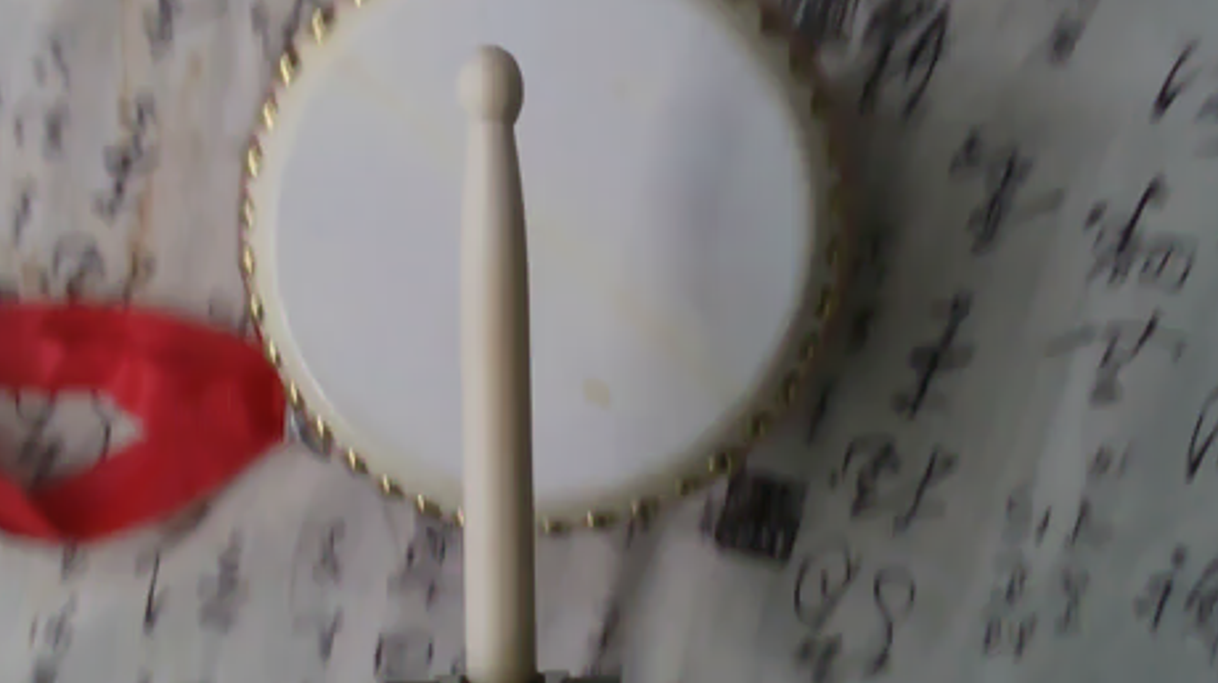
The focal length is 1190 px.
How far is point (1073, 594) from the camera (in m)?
0.432
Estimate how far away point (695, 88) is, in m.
0.299
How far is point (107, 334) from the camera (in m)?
0.429
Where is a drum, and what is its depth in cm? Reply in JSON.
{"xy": [676, 144], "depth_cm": 30.2}
